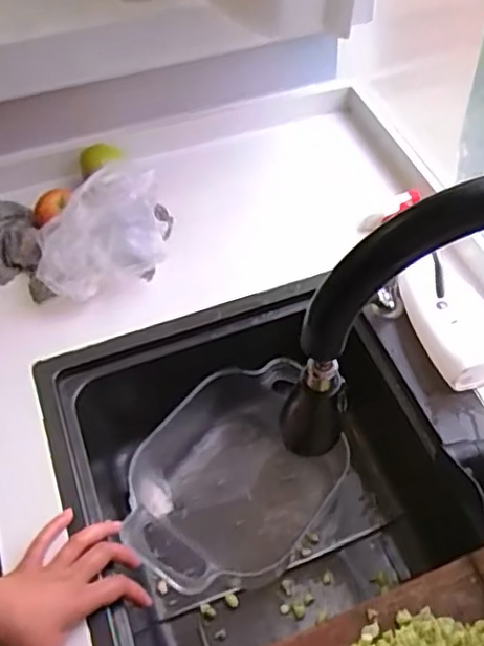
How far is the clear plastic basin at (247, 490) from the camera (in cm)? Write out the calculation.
Opposite edges: (125, 545), (304, 367)
Physical span ≈ 32.3 cm
Apparent span = √((304 - 125)² + (545 - 367)²) = 252 px
Focal length ≈ 660 px
Distance from the camera = focal length × physical span / apparent span = 660 × 32.3 / 252 = 84.6 cm
